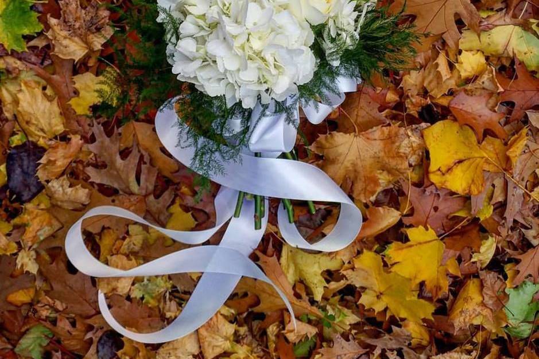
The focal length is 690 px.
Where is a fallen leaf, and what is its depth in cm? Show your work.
Location: (369, 157)
Edge pixels: (318, 164), (423, 148)
Size in the image = √((423 - 318)² + (164 - 148)²) = 106 px
True size ≈ 15.4 cm
Depth = focal length × true size / size in the image = 690 × 15.4 / 106 = 100.2 cm
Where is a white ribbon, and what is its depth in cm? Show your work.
Location: (235, 235)
Edge pixels: (100, 292), (327, 175)
Size in the image = √((327 - 100)² + (292 - 175)²) = 255 px
True size ≈ 37.3 cm
Depth = focal length × true size / size in the image = 690 × 37.3 / 255 = 100.9 cm
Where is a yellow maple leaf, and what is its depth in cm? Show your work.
Location: (461, 157)
Edge pixels: (423, 136), (500, 171)
Size in the image = √((500 - 423)² + (171 - 136)²) = 85 px
True size ≈ 12.3 cm
Depth = focal length × true size / size in the image = 690 × 12.3 / 85 = 99.8 cm
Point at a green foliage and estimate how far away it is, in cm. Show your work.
Location: (364, 55)
Edge pixels: (299, 88), (412, 25)
Size in the image = √((412 - 299)² + (88 - 25)²) = 129 px
True size ≈ 16.1 cm
Depth = focal length × true size / size in the image = 690 × 16.1 / 129 = 86.1 cm
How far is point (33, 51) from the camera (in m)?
1.035
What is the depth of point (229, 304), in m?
1.043
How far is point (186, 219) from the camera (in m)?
1.040
